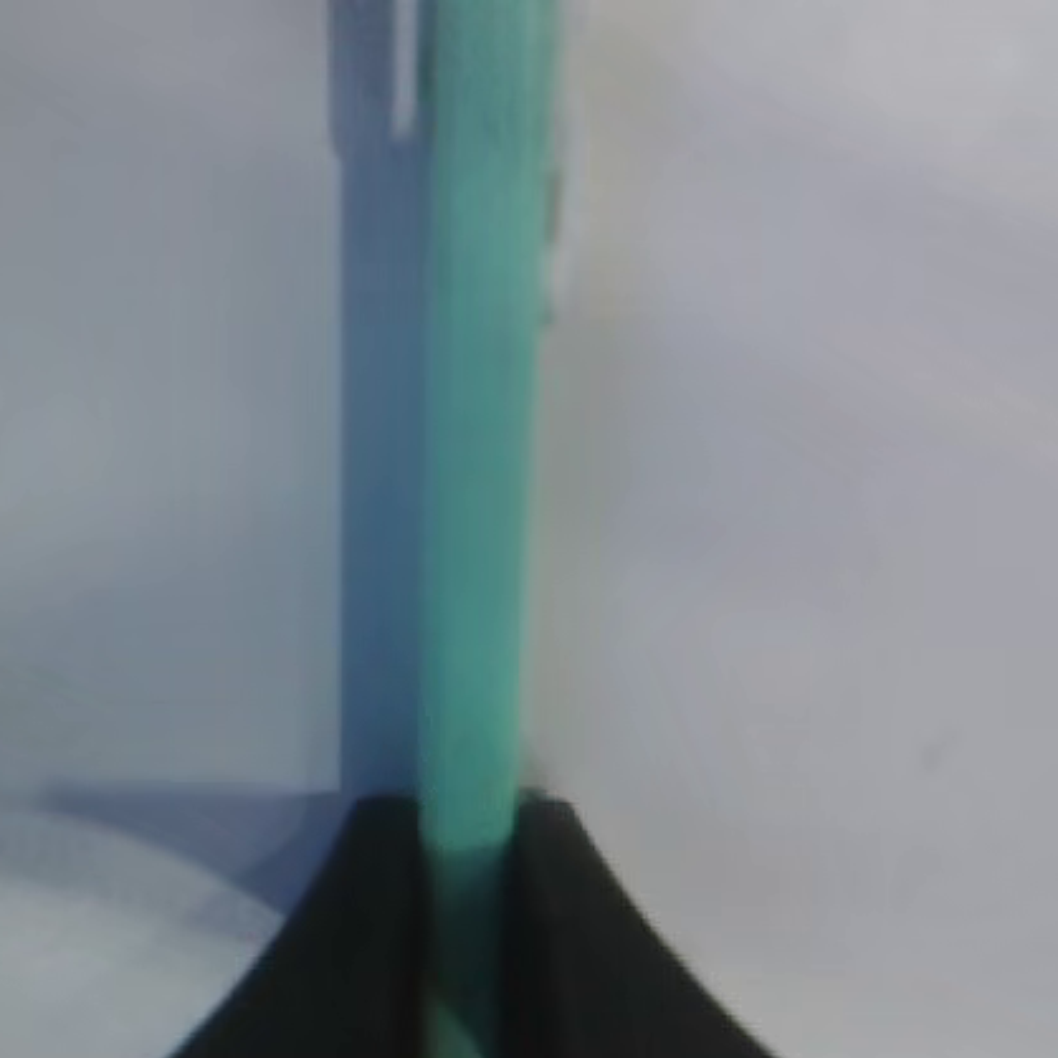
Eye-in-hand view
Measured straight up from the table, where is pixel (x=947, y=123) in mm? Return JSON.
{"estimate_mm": 0}

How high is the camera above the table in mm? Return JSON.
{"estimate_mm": 103}

